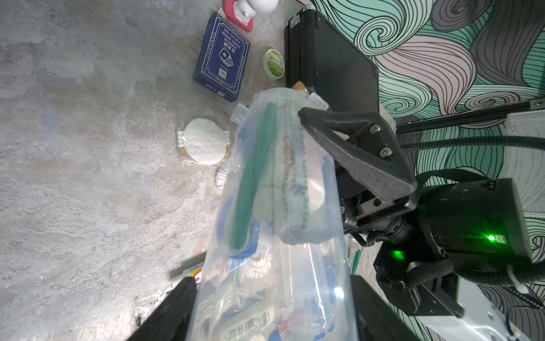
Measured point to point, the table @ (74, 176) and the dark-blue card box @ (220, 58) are 20.5 cm apart.
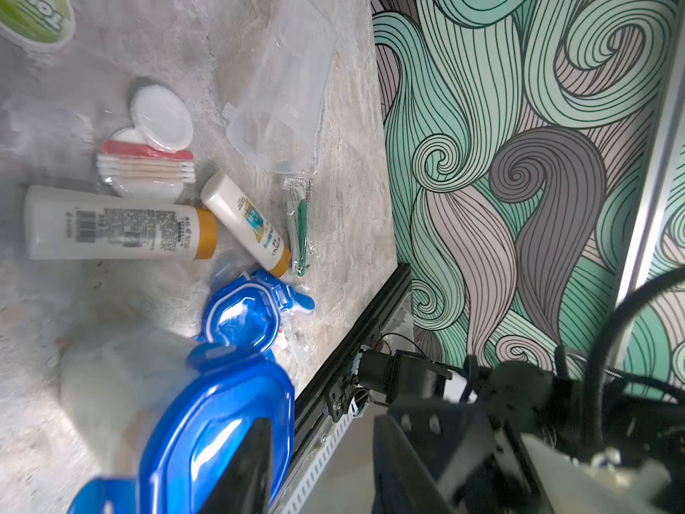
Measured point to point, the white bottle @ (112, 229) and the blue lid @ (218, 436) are 14.4 cm apart.
